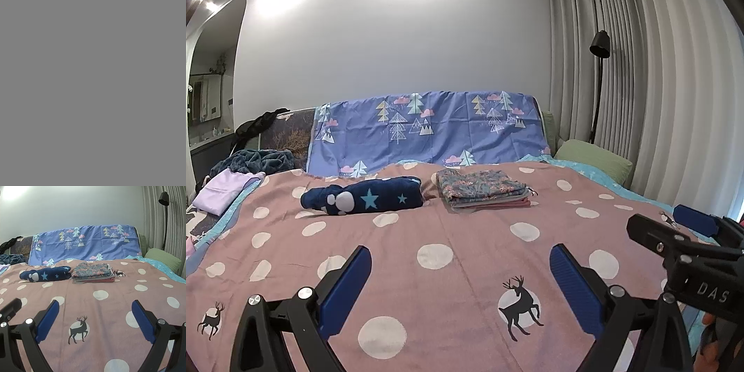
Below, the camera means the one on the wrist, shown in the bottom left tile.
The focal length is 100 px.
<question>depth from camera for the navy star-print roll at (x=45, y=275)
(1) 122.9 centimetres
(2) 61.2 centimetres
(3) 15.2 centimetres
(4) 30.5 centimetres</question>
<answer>2</answer>
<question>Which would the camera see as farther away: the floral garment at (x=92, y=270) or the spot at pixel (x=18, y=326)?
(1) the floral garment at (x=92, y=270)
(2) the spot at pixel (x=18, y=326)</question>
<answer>1</answer>
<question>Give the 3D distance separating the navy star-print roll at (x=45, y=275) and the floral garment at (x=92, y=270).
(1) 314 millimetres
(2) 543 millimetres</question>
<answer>1</answer>
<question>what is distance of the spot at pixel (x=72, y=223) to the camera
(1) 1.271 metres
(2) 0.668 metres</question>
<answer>1</answer>
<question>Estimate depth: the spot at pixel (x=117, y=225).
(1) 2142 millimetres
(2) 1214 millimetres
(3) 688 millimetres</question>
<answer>2</answer>
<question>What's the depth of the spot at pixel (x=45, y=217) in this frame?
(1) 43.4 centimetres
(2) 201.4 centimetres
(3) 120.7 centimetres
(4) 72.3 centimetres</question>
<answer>3</answer>
